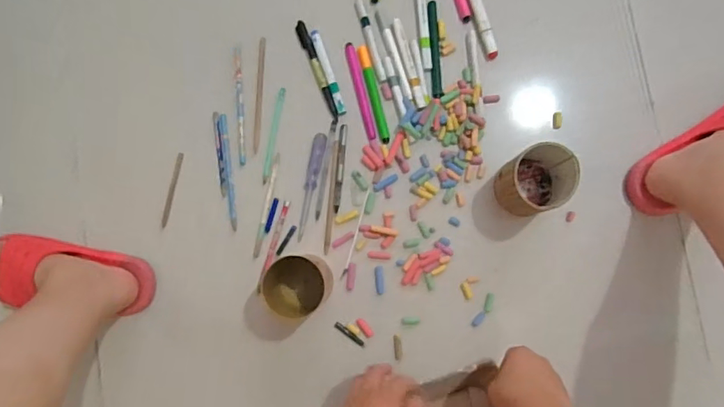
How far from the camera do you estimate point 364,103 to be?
0.73 metres

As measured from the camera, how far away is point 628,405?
698 mm

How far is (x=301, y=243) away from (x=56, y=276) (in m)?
0.31

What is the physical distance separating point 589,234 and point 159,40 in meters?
0.67

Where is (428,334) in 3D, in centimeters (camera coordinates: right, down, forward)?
(9.0, 17.8, 70.9)

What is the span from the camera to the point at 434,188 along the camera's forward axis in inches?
28.38

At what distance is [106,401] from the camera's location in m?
0.72

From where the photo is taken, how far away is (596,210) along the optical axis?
71.0 cm

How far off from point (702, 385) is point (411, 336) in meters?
0.39

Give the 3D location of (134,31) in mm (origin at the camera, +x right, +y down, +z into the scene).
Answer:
(-340, -257, 766)

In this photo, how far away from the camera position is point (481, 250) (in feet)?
2.34

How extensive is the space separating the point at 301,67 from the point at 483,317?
43.1 cm

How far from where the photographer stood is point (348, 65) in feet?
2.42

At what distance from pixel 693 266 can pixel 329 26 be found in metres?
0.59

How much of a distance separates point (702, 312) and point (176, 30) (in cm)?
83.3

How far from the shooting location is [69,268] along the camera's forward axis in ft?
2.14

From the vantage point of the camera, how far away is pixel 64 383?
18.97 inches

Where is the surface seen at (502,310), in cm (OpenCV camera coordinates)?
(18.9, 14.4, 71.0)
